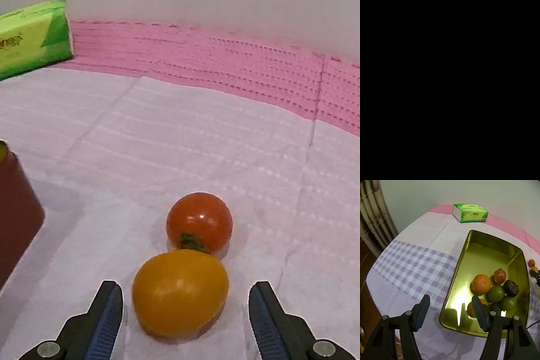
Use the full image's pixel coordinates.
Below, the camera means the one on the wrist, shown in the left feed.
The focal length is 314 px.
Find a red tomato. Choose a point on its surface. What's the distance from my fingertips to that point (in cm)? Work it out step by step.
Where the fingertips would meet: at (187, 295), depth ≈ 12.9 cm
Red tomato: at (200, 222), depth ≈ 12.9 cm
Ahead = object depth − fingertip depth = 12.9 − 12.9 = 0.0 cm
Right of the fingertips ≈ 0.5 cm
Down from the fingertips ≈ -3.1 cm
Straight-line distance = √(ahead² + right² + down²) = √(0.0² + 0.5² + (-3.1)²) = 3.1 cm
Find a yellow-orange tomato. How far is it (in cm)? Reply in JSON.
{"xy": [181, 293], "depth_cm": 10.8}
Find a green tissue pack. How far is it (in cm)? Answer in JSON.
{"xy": [17, 38], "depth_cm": 25.3}
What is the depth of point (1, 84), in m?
0.28
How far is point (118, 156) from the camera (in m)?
0.19
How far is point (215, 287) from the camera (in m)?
0.11
